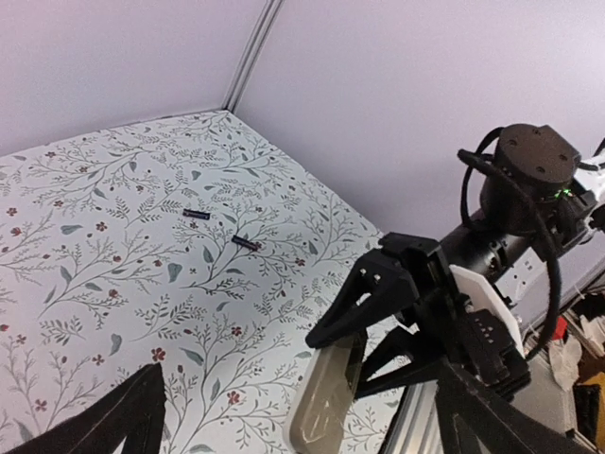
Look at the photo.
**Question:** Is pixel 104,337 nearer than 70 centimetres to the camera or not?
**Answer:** yes

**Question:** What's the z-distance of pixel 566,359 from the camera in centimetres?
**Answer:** 59.6 centimetres

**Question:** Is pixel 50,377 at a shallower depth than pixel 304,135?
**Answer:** yes

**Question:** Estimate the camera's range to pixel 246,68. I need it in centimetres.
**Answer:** 79.6 centimetres

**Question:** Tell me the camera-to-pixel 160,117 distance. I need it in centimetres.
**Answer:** 66.1 centimetres

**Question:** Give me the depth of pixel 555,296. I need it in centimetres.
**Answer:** 12.7 centimetres

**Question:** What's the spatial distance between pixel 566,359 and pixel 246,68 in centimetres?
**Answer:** 116.9 centimetres

